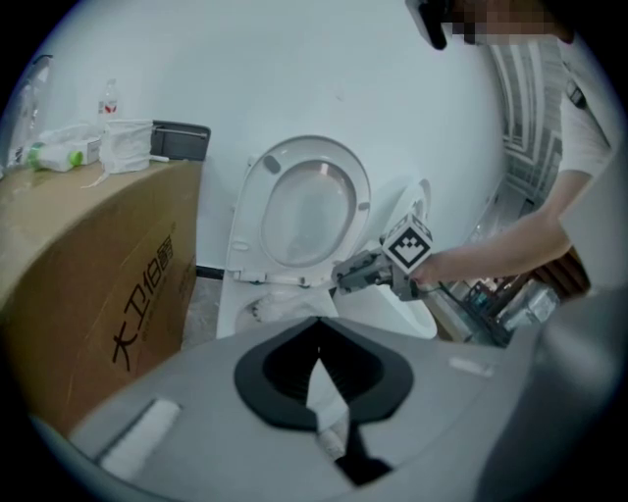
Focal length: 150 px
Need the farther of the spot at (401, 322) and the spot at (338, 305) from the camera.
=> spot at (338, 305)
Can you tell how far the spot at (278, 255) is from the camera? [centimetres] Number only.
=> 40.9
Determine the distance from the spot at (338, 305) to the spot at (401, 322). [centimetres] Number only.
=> 47.3
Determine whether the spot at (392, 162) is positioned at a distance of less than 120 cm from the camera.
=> yes
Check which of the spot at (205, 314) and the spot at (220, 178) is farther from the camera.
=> spot at (205, 314)
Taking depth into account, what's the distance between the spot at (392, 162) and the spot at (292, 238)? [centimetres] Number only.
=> 70.5
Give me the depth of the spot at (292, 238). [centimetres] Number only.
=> 40.2
